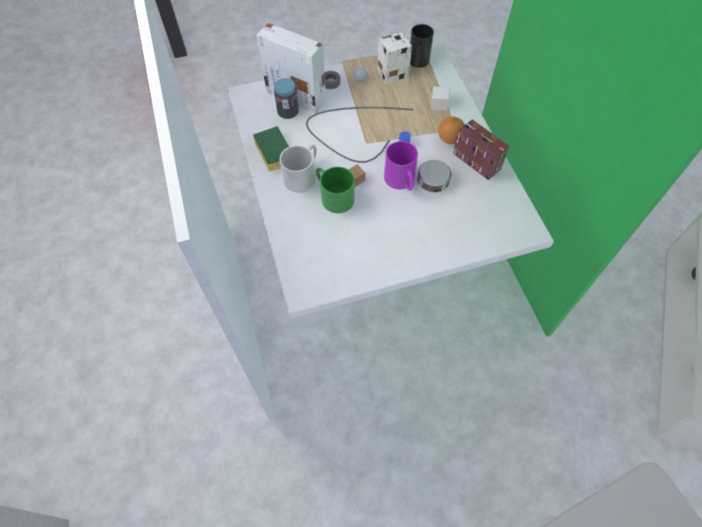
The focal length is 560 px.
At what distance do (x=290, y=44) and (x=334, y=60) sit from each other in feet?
4.692

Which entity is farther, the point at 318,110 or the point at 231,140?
the point at 231,140

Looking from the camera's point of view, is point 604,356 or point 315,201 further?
point 604,356

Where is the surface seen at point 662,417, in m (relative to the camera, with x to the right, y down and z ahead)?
(1.054, 0.520, 1.890)

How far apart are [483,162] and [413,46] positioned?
43.9 cm

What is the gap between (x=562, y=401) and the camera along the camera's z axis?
1935mm

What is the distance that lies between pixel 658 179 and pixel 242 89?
3.682ft

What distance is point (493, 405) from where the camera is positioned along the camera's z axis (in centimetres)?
193.0

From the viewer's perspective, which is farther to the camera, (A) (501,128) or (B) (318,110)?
(A) (501,128)

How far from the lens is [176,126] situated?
1194 mm

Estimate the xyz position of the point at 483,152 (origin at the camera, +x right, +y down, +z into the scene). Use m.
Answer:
(0.332, -0.279, 1.406)

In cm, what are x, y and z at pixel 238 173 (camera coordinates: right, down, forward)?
(-49.0, -39.1, 243.2)

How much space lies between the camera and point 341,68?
1.667 meters

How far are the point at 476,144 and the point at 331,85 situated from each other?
478mm

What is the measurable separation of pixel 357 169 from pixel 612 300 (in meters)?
1.255

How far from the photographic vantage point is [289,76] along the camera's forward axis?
1511 mm

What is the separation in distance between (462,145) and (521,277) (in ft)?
2.782

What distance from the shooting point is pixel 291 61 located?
4.785ft

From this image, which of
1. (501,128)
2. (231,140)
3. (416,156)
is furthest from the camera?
(231,140)

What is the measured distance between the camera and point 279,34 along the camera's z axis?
1.445m

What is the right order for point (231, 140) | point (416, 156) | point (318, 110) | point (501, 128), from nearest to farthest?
1. point (416, 156)
2. point (318, 110)
3. point (501, 128)
4. point (231, 140)

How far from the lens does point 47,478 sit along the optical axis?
5.960 ft

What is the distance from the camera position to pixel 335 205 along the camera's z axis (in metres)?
1.379
